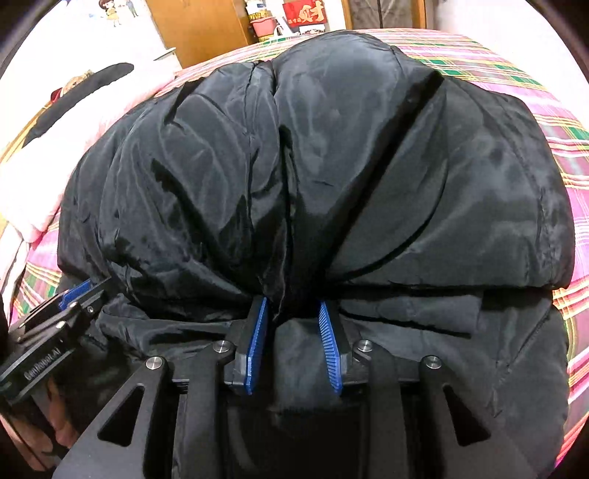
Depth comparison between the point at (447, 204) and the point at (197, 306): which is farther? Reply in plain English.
The point at (197, 306) is farther.
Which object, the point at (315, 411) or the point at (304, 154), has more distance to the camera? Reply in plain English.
Farther: the point at (304, 154)
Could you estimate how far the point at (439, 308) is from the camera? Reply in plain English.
Maybe 88 millimeters.
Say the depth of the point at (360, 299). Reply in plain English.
It's roughly 106 millimeters from the lens.
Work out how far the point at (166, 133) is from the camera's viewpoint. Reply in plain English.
Roughly 106 millimeters from the viewpoint.
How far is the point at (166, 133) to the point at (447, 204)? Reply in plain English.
152 millimeters or so.
